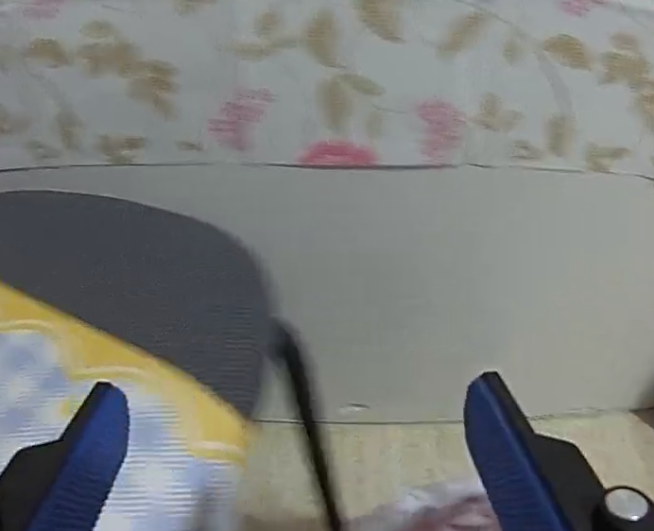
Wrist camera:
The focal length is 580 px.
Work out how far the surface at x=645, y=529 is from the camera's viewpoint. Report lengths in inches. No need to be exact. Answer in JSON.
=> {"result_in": 3}
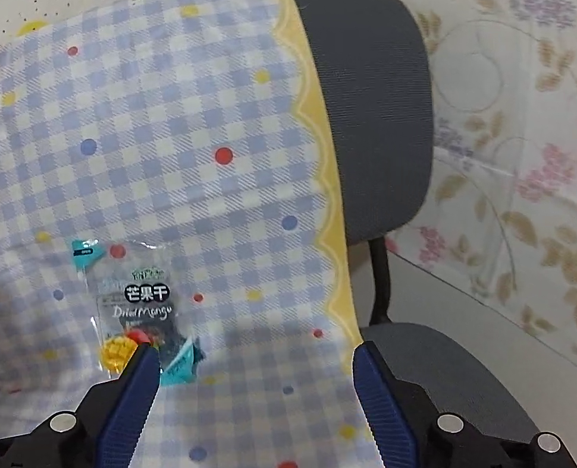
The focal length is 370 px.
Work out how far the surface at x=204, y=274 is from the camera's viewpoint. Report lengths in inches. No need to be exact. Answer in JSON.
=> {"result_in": 13}
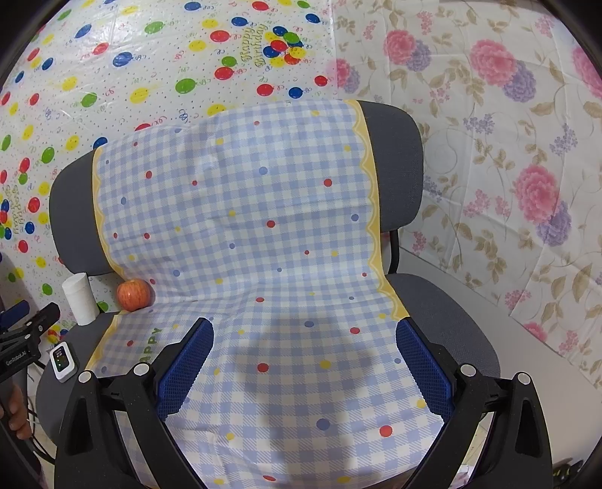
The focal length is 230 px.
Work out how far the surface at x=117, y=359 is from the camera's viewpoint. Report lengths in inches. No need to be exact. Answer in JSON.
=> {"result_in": 11}
